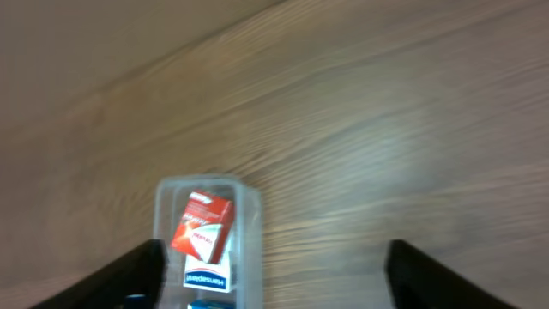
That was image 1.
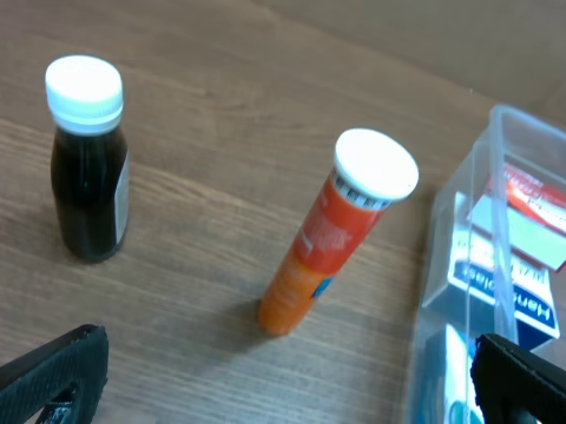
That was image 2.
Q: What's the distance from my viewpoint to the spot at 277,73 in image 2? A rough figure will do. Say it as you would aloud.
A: Seventeen inches.
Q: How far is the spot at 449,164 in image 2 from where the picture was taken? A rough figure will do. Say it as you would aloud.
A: Sixteen inches.
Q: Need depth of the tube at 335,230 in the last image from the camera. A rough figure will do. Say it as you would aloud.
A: Six inches.
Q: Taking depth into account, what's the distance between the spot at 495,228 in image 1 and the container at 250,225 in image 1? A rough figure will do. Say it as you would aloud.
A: Twelve inches.
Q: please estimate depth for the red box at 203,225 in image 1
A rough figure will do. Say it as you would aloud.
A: Fifteen inches.
